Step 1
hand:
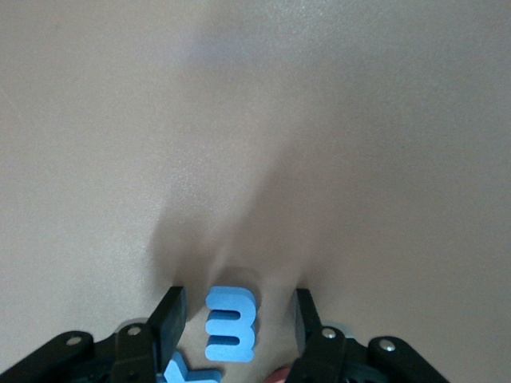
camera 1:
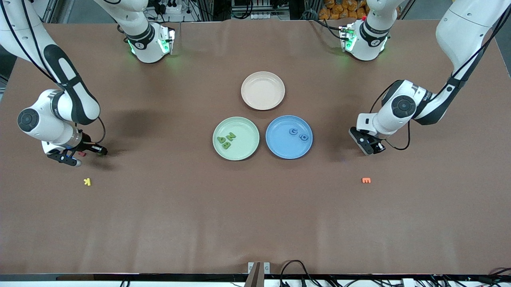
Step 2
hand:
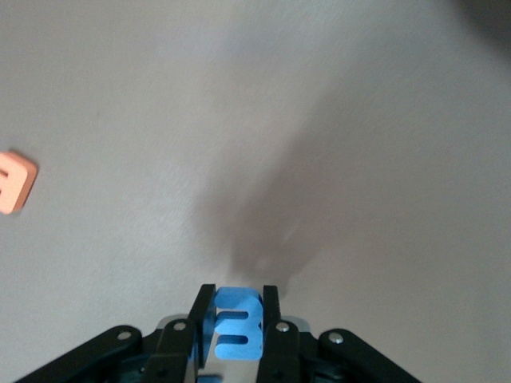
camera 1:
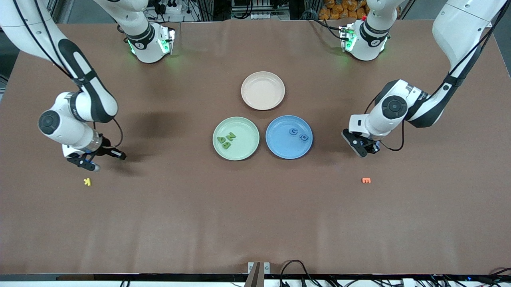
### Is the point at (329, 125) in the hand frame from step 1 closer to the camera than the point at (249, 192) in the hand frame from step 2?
yes

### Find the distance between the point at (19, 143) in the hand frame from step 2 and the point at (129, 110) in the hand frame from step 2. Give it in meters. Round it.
0.07

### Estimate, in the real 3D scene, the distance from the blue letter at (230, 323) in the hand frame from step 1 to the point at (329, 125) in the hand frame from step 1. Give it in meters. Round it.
0.10

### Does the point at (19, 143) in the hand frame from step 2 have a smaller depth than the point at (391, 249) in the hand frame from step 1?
no

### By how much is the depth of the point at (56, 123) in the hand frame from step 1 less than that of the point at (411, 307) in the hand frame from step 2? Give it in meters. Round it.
0.05

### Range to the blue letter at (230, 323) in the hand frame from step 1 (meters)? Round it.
0.15

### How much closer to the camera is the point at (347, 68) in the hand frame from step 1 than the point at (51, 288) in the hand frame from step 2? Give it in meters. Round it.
0.06

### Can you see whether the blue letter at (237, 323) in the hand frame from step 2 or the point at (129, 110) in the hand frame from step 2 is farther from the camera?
point at (129, 110) in the hand frame from step 2

